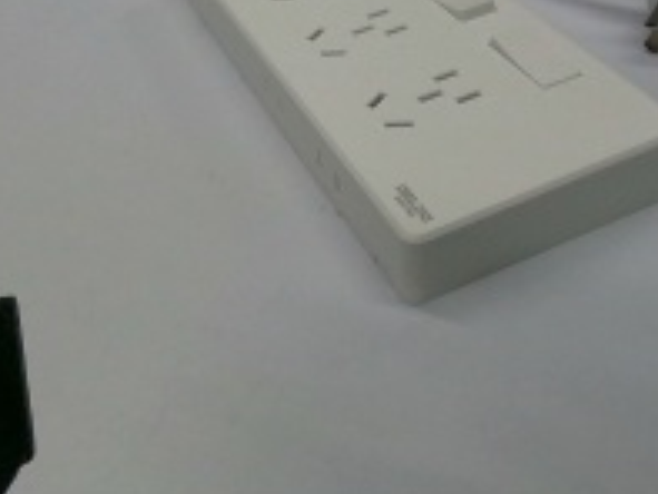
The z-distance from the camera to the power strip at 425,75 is 22 centimeters.
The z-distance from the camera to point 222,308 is 20 centimeters.
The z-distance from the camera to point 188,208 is 23 centimeters.
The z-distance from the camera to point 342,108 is 22 centimeters.
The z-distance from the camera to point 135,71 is 29 centimeters.
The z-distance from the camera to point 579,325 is 19 centimeters.
